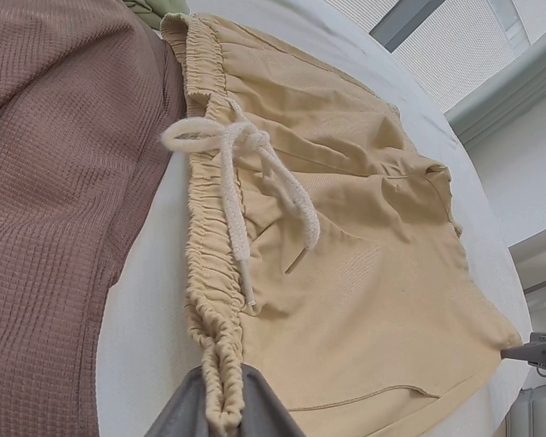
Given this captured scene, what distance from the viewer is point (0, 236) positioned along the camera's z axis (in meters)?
0.07

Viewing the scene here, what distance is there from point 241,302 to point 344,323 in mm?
109

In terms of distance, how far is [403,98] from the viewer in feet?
2.33

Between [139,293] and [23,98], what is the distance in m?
0.12

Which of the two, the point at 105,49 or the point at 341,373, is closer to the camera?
the point at 105,49

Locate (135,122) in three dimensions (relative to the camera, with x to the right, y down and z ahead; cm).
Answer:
(-8.2, -6.0, 14.5)

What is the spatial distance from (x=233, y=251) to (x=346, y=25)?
40.83 inches

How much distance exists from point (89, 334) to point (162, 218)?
7.8 centimetres

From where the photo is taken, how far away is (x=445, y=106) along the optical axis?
5.326ft

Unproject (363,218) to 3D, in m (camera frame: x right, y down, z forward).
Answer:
(0.082, 0.000, 0.245)

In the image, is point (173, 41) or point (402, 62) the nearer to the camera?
point (173, 41)

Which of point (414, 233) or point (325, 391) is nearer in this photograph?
point (325, 391)

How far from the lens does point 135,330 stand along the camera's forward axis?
0.354 ft

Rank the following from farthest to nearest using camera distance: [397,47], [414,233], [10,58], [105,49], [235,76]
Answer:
[397,47] > [414,233] > [235,76] > [105,49] > [10,58]

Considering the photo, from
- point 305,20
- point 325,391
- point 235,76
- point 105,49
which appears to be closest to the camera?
point 105,49

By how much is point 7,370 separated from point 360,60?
773 millimetres

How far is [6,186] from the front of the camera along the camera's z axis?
7.8cm

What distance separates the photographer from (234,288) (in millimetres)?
110

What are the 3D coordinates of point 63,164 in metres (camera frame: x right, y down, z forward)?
(-0.097, -0.027, 0.101)

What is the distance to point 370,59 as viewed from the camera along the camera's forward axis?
0.72m

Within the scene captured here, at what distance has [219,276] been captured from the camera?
0.11 m

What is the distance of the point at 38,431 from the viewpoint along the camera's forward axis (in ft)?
0.17

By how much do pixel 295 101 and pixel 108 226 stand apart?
176mm
